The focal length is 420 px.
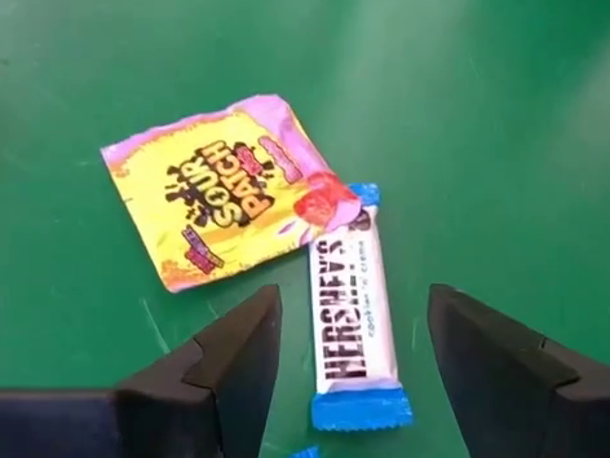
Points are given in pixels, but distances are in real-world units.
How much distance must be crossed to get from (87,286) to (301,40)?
0.156 m

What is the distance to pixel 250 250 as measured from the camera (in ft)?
0.510

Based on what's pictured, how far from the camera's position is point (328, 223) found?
0.541 feet

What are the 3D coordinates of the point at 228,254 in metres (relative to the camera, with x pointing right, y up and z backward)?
(-0.028, -0.009, -0.153)

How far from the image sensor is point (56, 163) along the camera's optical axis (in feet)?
0.552

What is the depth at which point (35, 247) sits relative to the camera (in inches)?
6.01

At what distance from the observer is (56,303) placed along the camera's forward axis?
0.478 feet

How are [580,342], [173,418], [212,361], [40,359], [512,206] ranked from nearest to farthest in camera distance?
1. [173,418]
2. [212,361]
3. [40,359]
4. [580,342]
5. [512,206]

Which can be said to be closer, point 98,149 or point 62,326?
point 62,326

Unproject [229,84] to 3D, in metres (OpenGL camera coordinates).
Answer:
(-0.035, 0.068, -0.198)

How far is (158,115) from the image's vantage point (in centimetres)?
18.5

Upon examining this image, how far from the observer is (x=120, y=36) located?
20.2 centimetres

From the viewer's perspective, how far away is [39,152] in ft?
0.555

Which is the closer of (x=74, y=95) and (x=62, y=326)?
(x=62, y=326)

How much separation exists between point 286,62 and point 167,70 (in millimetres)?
57

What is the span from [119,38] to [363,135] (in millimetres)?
124

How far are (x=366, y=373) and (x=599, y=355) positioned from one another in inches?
4.07

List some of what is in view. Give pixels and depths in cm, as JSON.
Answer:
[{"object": "yellow sour patch packet", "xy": [212, 190], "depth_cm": 16.1}]
